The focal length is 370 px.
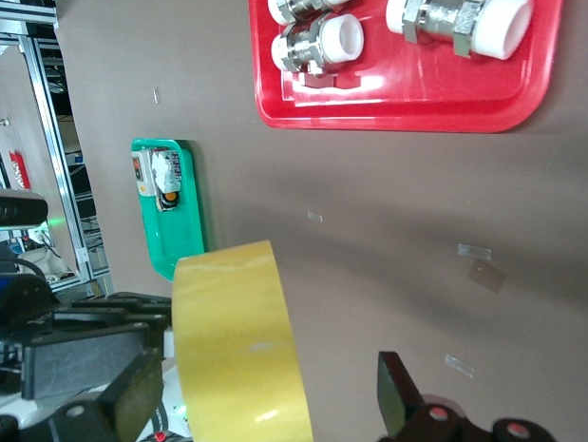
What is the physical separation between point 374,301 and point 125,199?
869 millimetres

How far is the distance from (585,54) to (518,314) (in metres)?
0.214

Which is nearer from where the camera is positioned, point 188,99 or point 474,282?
point 474,282

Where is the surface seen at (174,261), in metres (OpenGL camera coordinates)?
(-0.290, -0.099, -0.893)

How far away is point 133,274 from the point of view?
1.195 meters

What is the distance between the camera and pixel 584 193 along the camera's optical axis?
27.1 cm

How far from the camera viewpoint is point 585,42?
0.251m

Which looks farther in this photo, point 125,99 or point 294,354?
point 125,99

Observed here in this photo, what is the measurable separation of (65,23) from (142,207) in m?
0.671

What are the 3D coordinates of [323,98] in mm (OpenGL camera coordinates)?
(35, 144, -433)

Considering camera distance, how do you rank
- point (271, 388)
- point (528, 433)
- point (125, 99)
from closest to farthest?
point (528, 433) < point (271, 388) < point (125, 99)

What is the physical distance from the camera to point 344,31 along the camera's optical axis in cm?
35.5

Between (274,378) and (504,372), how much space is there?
0.306 m

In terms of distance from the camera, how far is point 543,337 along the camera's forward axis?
1.038 feet

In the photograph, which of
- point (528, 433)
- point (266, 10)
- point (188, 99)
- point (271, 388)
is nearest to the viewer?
point (528, 433)

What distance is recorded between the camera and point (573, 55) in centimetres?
25.8

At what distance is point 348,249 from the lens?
0.466m

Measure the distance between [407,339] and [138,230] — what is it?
864 millimetres

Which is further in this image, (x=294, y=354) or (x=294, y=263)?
(x=294, y=263)

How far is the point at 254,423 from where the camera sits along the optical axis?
0.146 metres

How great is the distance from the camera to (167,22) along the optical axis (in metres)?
0.656

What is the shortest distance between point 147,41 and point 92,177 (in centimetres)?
72.3

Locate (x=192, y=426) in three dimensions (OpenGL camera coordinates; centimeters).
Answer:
(-4.1, -8.2, -14.5)
